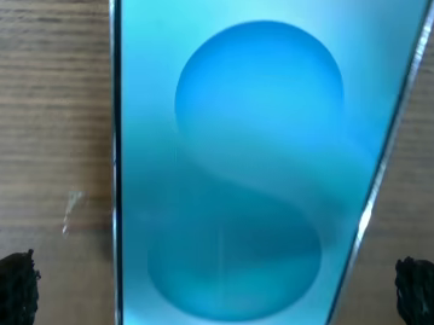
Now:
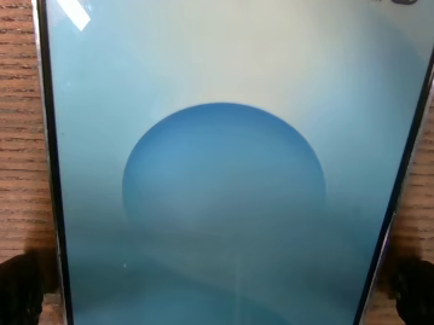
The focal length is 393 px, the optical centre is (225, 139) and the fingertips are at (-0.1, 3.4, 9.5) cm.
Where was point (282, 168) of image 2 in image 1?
[310, 80]
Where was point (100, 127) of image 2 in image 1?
[162, 40]
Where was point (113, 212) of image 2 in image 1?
[167, 117]
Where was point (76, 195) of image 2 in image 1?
[135, 104]
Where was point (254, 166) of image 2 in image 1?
[289, 76]
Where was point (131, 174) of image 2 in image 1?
[183, 85]
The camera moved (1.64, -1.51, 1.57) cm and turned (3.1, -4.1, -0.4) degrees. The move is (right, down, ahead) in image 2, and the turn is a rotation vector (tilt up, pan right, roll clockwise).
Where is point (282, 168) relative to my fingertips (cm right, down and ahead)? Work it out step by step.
Match in image 1: (310, 80)
Lens distortion: small
With the camera's turn undone = (310, 80) rotated by (-3.1, 4.1, 0.4) degrees = (340, 101)
Disparity in y = 101 - 168 = -67 px
Pixels from centre = 101 - 139 = -38 px
Depth = (focal length * move down - pixels from centre * move ahead) / disparity = (393 * (-1.51) - (-38) * 1.57) / (-67) = (-593.43 - (-59.66)) / (-67) = -533.77 / (-67) = 8.0 cm
Right of the camera = (x - centre x) * depth / focal length = (282 - 225) * 8.0 / 393 = 1.2 cm
Down from the camera = (y - centre y) * depth / focal length = (168 - 139) * 8.0 / 393 = 0.6 cm
Offset = (right, down, depth) - fingertips = (1.2, 0.6, 8.0) - (-0.1, 3.4, 9.5) = (1.3, -2.8, -1.5) cm
Is that point where the fingertips would close? no
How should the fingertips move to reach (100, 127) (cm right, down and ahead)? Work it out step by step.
Match in image 1: (162, 40)
Lens distortion: small
With the camera's turn undone = (162, 40) rotated by (-3.1, 4.1, 0.4) degrees = (192, 63)
Disparity in x = 192 - 100 = 92 px
Pixels from centre = 192 - 225 = -33 px
Depth = (focal length * move right - pixels from centre * move ahead) / disparity = (393 * 1.64 - (-33) * 1.57) / 92 = (644.52 - (-51.81)) / 92 = 696.33 / 92 = 7.6 cm
Right of the camera = (x - centre x) * depth / focal length = (100 - 225) * 7.6 / 393 = -2.4 cm
Down from the camera = (y - centre y) * depth / focal length = (127 - 139) * 7.6 / 393 = -0.2 cm
Offset = (right, down, depth) - fingertips = (-2.4, -0.2, 7.6) - (-0.1, 3.4, 9.5) = (-2.3, -3.6, -1.9) cm
Is that point where the fingertips would close? no
